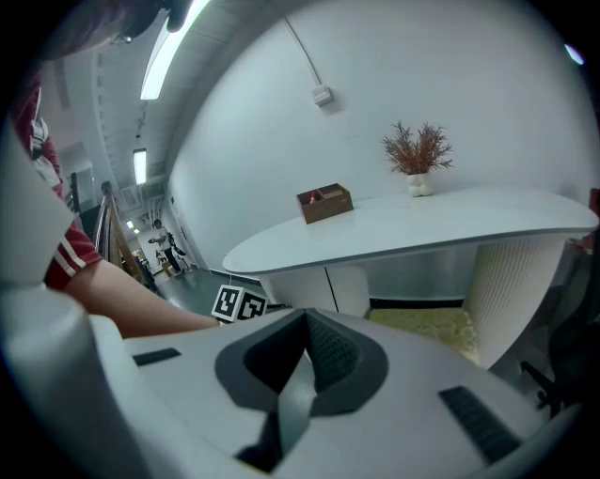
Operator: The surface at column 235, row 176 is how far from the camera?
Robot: around 1.142 m
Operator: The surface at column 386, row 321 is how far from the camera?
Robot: around 0.393 m
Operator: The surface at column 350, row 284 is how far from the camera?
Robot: around 0.416 m
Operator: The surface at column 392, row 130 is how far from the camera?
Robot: around 0.470 m
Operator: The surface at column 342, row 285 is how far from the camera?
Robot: around 0.395 m
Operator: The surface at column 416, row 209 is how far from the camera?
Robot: around 0.310 m
